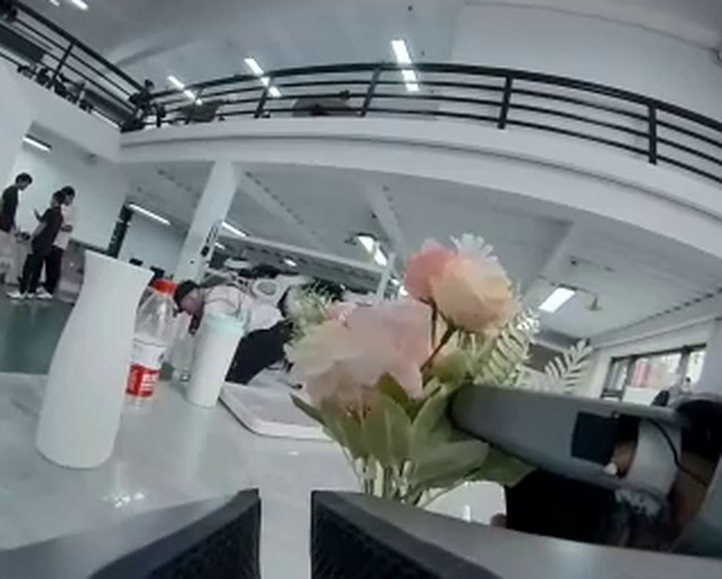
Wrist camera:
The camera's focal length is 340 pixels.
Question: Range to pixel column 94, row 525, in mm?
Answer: 199

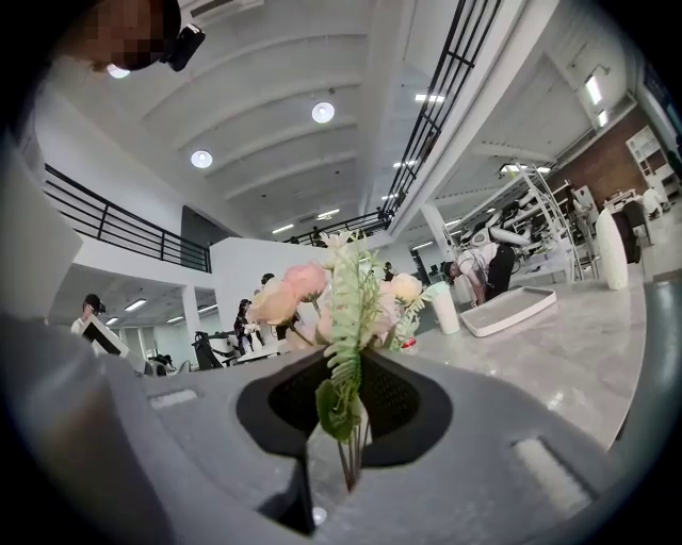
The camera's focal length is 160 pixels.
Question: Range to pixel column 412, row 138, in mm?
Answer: 2900

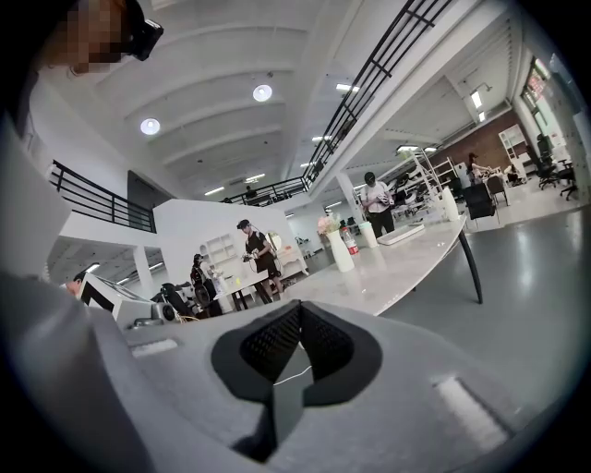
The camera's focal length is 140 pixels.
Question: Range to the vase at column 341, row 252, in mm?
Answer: 759

